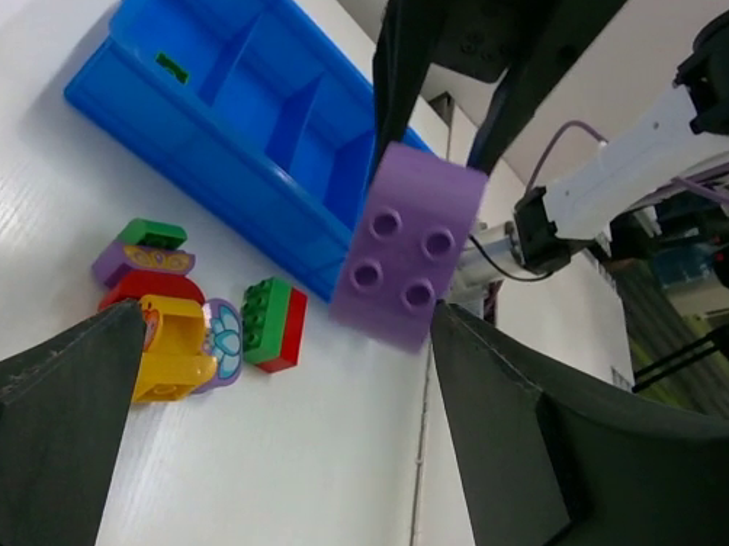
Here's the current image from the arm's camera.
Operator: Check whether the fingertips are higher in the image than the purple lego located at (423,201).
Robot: no
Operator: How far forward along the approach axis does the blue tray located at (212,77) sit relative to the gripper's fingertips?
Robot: 35.4 centimetres
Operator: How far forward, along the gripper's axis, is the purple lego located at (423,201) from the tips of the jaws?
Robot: 3.4 centimetres
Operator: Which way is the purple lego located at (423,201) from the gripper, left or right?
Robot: right
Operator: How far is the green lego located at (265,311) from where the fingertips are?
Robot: 29.5 centimetres
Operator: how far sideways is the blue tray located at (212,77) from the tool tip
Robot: left 7.6 centimetres
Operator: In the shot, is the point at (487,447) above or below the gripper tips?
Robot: below
